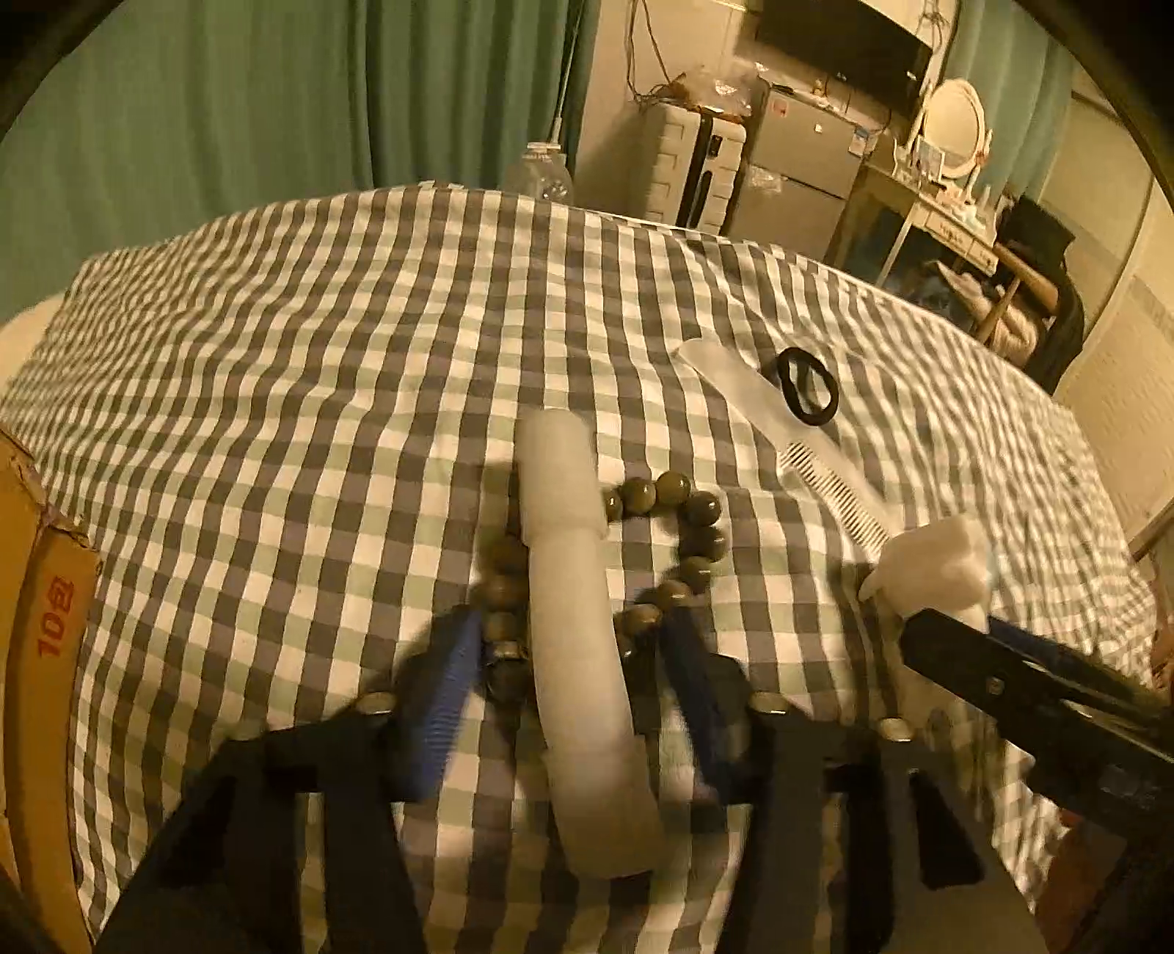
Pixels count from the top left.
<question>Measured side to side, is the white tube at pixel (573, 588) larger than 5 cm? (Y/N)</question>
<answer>N</answer>
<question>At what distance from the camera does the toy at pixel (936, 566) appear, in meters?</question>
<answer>0.105 m</answer>
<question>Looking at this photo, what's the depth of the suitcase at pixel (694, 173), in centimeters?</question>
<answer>106.4 cm</answer>
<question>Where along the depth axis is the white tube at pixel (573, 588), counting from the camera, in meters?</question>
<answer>0.107 m</answer>
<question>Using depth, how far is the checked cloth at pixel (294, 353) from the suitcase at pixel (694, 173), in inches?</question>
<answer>54.7 in</answer>
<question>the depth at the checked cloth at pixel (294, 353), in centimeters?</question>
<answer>16.1 cm</answer>
